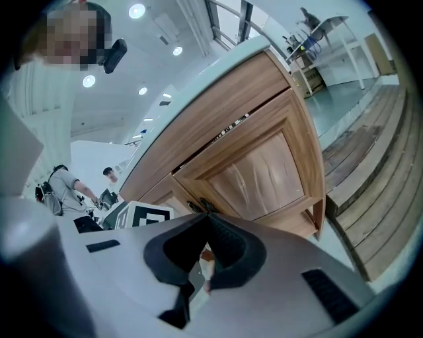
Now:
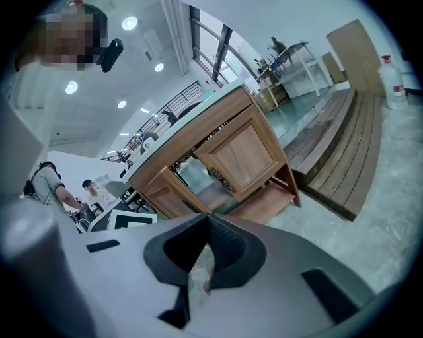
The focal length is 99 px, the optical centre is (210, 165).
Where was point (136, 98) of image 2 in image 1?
[157, 84]
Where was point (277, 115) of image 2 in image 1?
[312, 105]
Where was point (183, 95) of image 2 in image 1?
hidden
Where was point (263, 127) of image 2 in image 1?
[299, 145]
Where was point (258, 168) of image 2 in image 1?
[274, 206]
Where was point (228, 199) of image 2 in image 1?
hidden
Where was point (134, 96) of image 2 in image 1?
[155, 82]
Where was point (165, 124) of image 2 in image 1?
hidden
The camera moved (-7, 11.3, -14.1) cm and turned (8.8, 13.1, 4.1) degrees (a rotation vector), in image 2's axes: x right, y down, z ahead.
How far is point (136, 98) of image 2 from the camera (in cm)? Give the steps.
Match in image 1: (157, 84)
Lens distortion: too large to triangulate
Depth ≈ 454.3 cm
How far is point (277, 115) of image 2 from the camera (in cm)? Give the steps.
Match in image 1: (312, 105)
Lens distortion: too large to triangulate
Depth ≈ 127.1 cm
